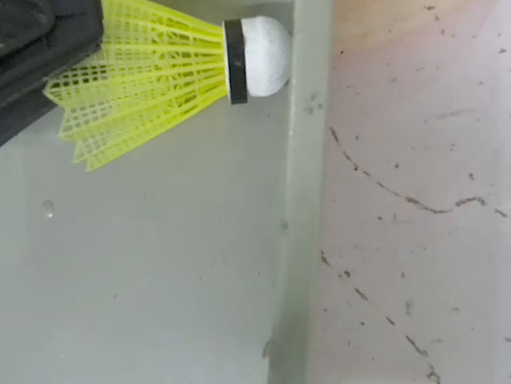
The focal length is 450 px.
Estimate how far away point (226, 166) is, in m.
0.17
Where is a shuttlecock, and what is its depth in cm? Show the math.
Location: (169, 62)
Edge pixels: (50, 99), (242, 18)
Apparent size = √((242 - 50)² + (99 - 18)²) = 208 px
Actual size ≈ 6.7 cm
Distance from the camera = focal length × actual size / apparent size = 450 × 6.7 / 208 = 14.5 cm
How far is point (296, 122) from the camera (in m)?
0.10
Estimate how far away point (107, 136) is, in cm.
14.8
